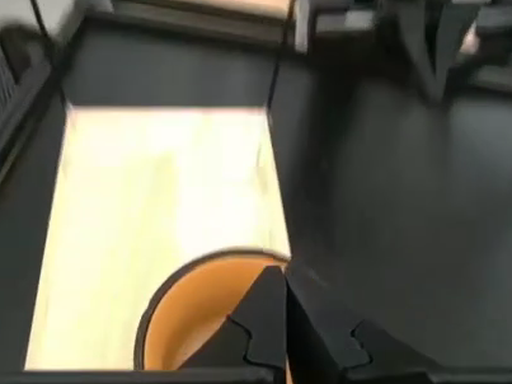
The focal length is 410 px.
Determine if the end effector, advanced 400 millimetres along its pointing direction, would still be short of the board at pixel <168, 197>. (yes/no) no
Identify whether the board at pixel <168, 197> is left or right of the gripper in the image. left
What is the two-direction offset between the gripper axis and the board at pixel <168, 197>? 79 millimetres left; 52 millimetres down
